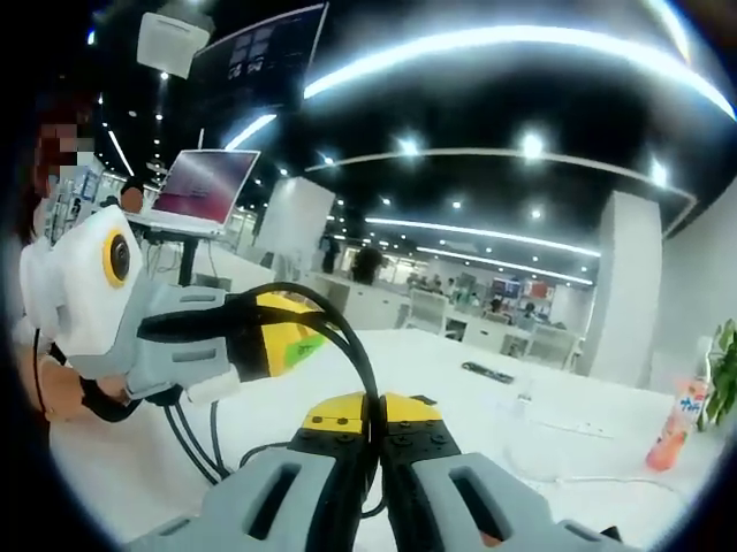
**I'd like the distance from the camera to the point at (442, 117). I need it in feet. Digits only.**
7.5

**I'd like the distance from the camera to the point at (281, 439). I need it in feet. Digits only.**
0.6

**I'd like the distance from the camera to the point at (364, 91). I need it in feet. Digits only.**
7.1

**I'd like the distance from the camera to the point at (340, 173). I need it in feet. Digits only.**
14.1

**I'd like the distance from the camera to the point at (250, 345). I need it in feet. Digits only.**
0.4

